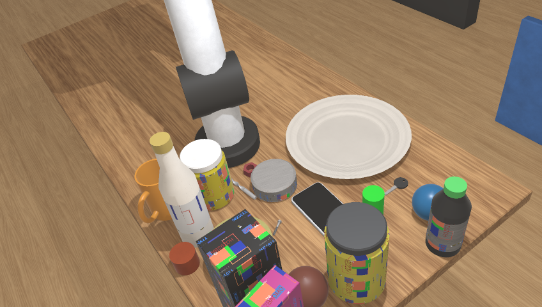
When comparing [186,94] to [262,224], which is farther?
[186,94]

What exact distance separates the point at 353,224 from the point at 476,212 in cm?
28.4

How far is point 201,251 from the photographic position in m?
0.578

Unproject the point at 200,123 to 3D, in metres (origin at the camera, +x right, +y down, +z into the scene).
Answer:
(-0.159, -0.067, 1.056)

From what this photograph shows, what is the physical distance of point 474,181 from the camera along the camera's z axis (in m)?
0.837

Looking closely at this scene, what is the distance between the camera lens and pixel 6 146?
2310 mm

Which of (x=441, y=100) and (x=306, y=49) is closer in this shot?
(x=441, y=100)

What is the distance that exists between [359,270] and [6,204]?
1876 millimetres

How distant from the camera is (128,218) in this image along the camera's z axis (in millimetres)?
1869

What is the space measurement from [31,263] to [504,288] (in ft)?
5.467

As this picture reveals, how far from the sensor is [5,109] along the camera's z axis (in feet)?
8.351

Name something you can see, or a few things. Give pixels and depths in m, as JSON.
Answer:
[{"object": "bottle", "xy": [180, 191], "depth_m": 0.717}, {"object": "cylinder", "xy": [185, 258], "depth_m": 0.759}, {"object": "jar", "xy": [209, 171], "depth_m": 0.801}, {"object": "ball", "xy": [311, 285], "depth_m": 0.664}]

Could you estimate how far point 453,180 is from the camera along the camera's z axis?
26.17 inches

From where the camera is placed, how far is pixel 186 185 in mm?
720

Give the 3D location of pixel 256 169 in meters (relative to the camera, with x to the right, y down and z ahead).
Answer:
(-0.027, 0.031, 0.880)

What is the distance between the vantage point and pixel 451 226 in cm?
68.2

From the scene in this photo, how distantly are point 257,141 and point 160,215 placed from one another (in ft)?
0.798

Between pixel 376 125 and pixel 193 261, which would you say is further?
pixel 376 125
